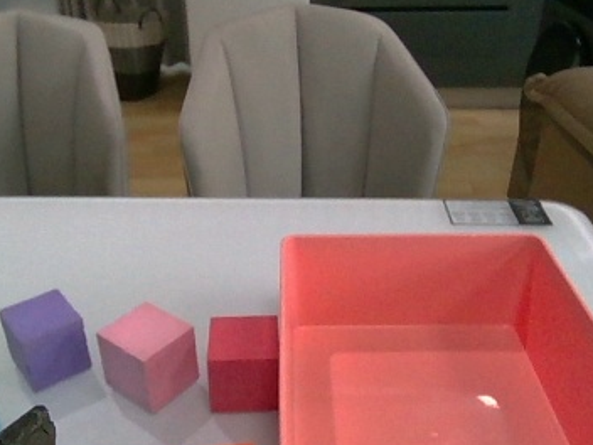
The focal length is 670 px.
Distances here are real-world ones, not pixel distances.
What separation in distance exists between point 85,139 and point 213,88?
9.77 inches

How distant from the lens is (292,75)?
1168 millimetres

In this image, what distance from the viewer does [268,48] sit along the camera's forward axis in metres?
1.157

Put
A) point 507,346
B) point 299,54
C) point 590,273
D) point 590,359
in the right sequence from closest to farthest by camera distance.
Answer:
1. point 590,359
2. point 507,346
3. point 590,273
4. point 299,54

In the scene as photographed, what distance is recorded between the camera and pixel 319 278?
652 mm

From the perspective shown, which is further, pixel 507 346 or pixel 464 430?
pixel 507 346

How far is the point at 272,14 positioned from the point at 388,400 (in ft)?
2.525

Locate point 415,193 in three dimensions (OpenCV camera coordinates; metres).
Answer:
(0.203, -0.048, 1.168)

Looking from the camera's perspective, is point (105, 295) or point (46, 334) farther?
point (105, 295)

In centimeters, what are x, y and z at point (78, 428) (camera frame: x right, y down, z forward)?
(-18.7, 17.7, 55.5)

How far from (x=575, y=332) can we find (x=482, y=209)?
40.1 centimetres

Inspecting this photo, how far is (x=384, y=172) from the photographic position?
1195mm

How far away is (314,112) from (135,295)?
564 millimetres

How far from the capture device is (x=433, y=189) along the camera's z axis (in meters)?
1.173

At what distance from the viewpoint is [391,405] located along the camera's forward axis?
578mm

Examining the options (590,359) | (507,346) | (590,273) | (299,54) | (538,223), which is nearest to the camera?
(590,359)

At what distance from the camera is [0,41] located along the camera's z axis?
1207 millimetres

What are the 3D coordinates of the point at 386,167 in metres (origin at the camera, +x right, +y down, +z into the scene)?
(0.156, -0.093, 1.191)

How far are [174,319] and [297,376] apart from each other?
0.125 metres

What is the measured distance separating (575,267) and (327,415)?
0.395 metres

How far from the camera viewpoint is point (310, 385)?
60.0 cm

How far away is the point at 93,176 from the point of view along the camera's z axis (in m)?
1.184

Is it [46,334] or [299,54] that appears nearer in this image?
[46,334]
